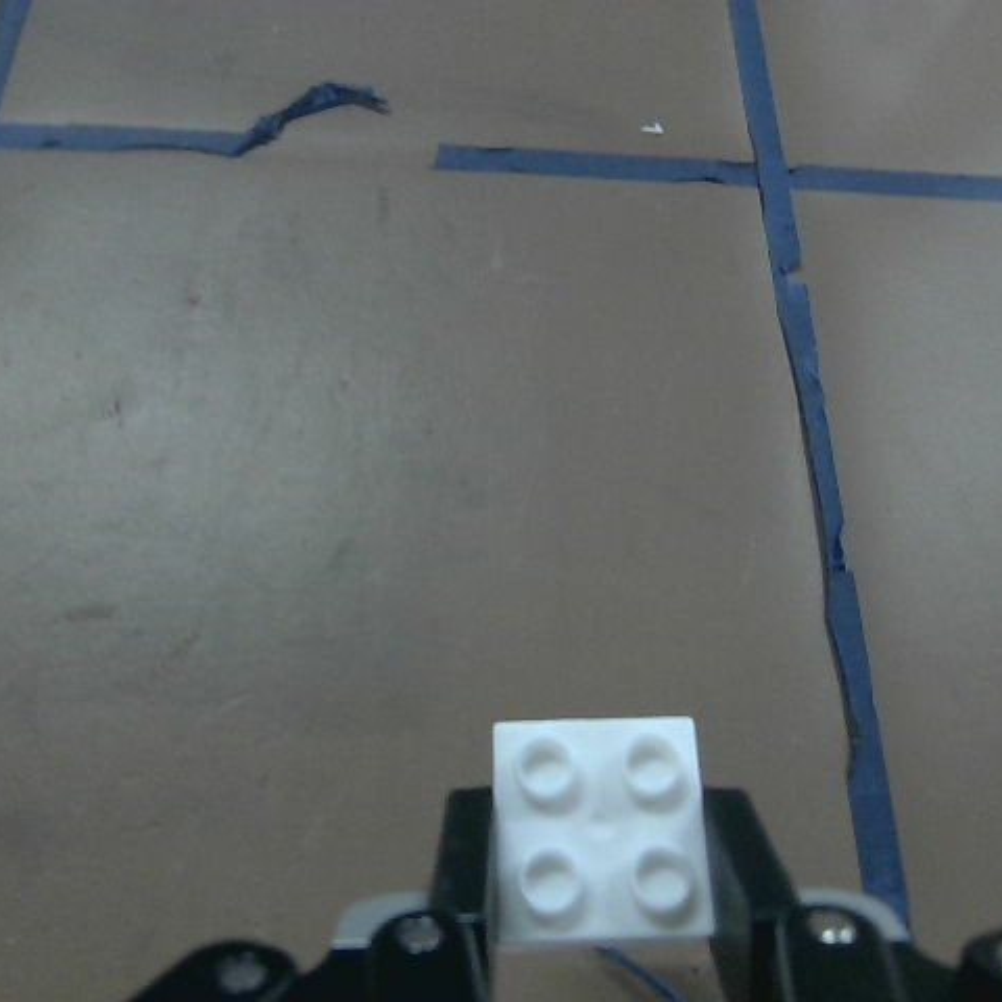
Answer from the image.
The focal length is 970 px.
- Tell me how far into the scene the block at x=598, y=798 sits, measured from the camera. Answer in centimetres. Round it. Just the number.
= 14
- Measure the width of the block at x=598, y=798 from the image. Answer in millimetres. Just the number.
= 31
